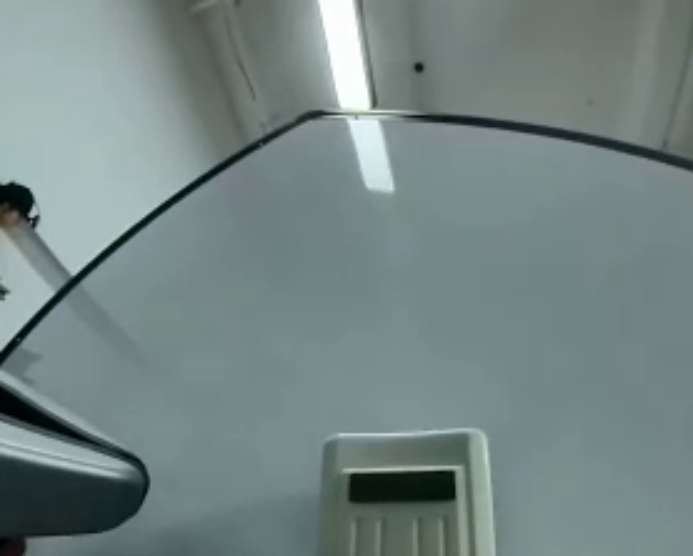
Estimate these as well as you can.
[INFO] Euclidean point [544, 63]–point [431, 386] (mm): 2086
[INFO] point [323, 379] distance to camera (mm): 183
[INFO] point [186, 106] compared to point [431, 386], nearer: point [431, 386]
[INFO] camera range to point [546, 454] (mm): 122
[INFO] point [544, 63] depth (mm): 1671
